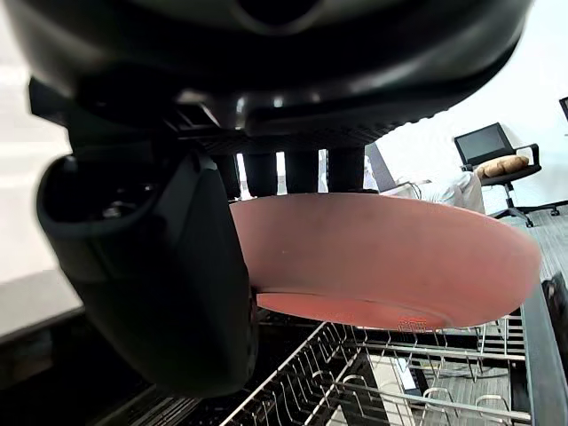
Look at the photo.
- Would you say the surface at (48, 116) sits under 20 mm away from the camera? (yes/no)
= no
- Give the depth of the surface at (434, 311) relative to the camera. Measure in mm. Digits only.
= 91
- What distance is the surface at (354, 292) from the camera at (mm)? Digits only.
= 86
